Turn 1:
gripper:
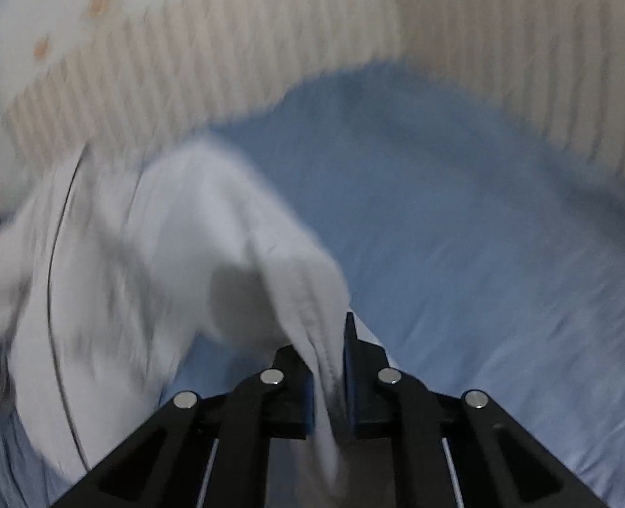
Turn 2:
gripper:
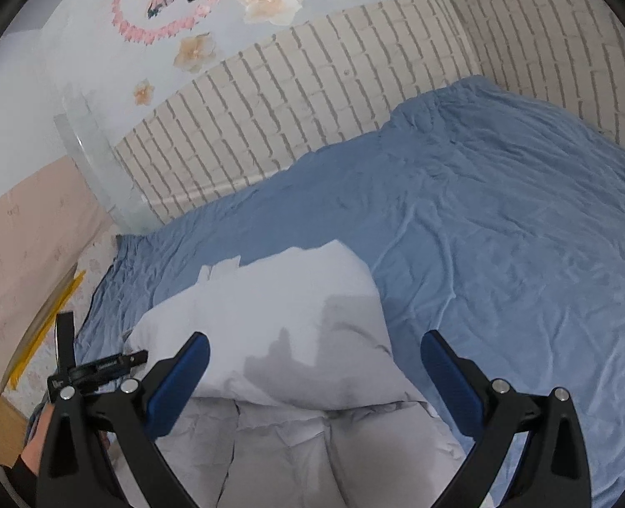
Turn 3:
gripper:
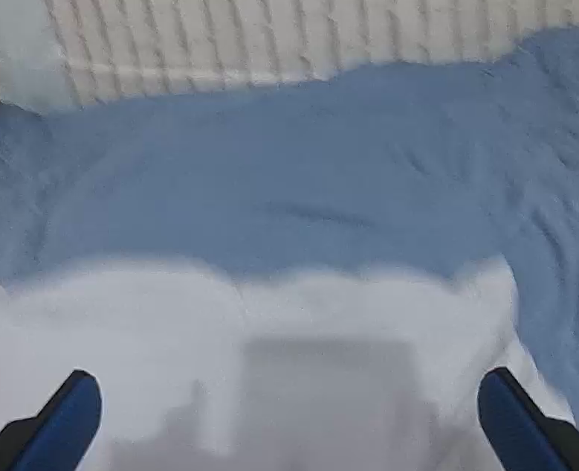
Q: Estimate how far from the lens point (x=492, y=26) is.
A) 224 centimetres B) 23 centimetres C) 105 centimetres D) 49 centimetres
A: C
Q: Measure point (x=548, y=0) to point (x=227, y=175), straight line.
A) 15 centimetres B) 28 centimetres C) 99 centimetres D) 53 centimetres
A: C
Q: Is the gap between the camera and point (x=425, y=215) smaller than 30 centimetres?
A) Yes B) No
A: B
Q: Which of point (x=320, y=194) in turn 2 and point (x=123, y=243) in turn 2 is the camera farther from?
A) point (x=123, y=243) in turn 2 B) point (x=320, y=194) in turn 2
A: A
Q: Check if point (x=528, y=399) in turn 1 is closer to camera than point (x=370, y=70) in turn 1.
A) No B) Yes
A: B
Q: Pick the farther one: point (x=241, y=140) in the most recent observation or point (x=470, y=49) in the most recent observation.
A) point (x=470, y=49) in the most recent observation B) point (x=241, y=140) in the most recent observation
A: A
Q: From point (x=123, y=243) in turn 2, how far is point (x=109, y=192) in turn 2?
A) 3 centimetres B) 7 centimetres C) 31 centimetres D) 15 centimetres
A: C
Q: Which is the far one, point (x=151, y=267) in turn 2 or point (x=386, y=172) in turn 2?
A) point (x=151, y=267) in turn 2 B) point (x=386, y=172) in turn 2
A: A
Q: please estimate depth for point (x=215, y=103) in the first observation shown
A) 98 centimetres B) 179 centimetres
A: A
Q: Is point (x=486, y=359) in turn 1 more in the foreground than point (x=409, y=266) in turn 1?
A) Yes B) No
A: A
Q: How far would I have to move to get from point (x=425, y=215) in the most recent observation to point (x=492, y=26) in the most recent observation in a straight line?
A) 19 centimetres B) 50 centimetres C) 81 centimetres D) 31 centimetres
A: C
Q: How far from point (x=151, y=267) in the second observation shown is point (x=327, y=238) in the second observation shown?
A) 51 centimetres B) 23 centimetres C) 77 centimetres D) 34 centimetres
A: C
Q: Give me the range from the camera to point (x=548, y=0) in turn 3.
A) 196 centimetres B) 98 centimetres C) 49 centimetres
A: B
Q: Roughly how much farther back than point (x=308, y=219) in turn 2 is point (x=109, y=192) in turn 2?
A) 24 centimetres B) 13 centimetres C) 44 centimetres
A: C
